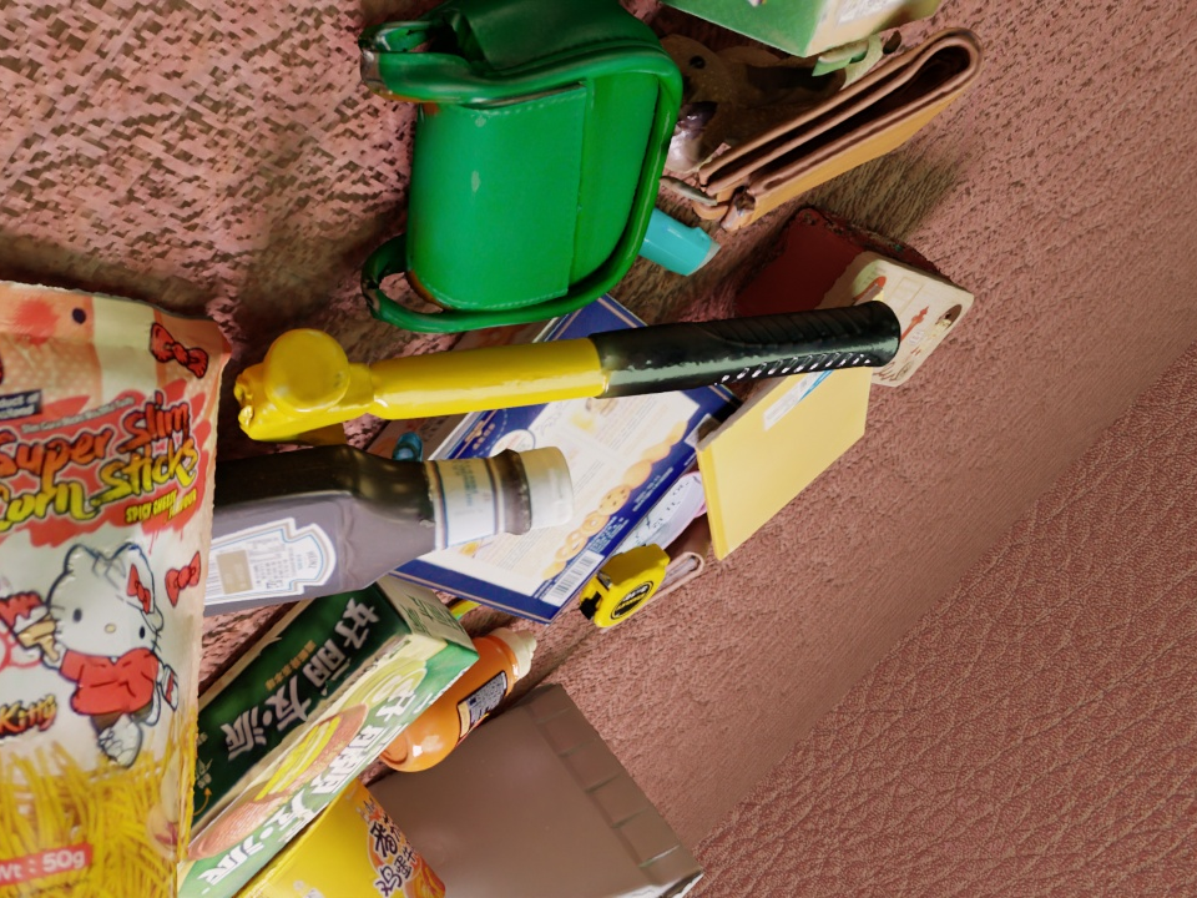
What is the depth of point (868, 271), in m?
0.724
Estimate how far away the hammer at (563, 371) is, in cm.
48.8
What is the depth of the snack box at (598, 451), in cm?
61.8
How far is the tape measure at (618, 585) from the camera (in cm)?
73.1
